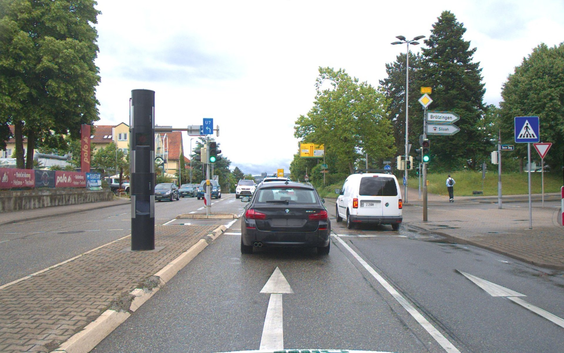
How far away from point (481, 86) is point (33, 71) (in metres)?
46.2

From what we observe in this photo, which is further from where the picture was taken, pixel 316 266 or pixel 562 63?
pixel 562 63

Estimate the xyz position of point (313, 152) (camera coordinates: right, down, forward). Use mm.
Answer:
(3835, -2815, 67495)

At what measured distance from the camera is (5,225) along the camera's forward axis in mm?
18115

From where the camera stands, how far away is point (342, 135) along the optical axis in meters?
52.1

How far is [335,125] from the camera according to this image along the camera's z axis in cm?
5565

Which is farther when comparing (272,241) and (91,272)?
(272,241)

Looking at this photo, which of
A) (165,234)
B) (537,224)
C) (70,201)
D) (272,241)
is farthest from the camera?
(70,201)

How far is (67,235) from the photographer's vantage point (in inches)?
533

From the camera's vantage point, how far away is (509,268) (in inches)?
337

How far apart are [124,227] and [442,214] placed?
42.4 feet

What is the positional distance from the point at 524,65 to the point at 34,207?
49.8 meters

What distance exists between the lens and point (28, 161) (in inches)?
1416

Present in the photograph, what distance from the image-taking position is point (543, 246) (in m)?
10.6

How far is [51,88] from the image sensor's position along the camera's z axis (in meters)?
33.0

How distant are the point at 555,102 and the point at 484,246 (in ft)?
142

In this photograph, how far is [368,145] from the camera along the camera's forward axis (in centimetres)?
5262

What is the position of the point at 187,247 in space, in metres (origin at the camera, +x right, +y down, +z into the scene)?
(-2.04, 1.45, 9.77)

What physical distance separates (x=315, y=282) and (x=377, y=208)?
26.4ft

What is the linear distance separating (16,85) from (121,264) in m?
29.7

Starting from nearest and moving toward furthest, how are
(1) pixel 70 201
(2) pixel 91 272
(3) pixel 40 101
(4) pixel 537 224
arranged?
1. (2) pixel 91 272
2. (4) pixel 537 224
3. (1) pixel 70 201
4. (3) pixel 40 101

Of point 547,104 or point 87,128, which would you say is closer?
point 87,128

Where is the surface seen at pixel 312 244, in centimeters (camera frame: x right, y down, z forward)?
(48, 124, 873)
